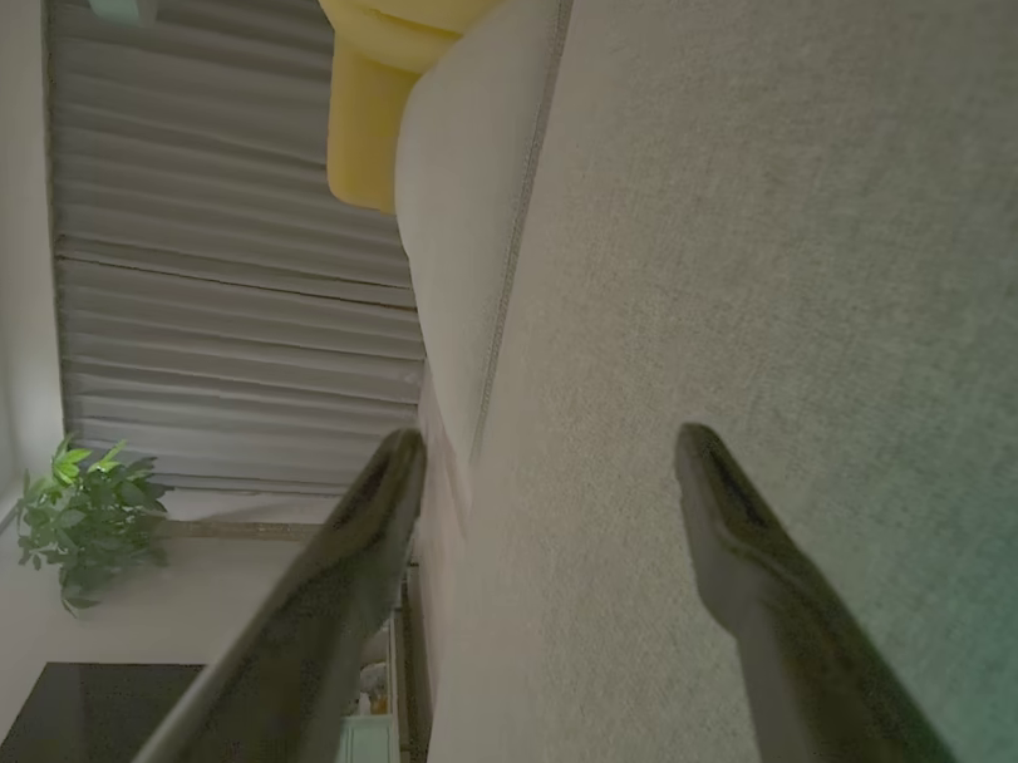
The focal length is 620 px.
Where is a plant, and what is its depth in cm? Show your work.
Position in the image: (92, 512)
Edge pixels: (22, 554), (150, 481)
Size in pixels = sqrt((150 - 22)^2 + (554 - 481)^2) = 147 px
Physical size: about 68.4 cm
Distance from the camera = focal length * physical size / size in pixels = 620 * 68.4 / 147 = 288.5 cm
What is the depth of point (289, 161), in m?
3.33
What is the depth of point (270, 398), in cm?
383.9
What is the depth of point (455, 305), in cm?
71.5
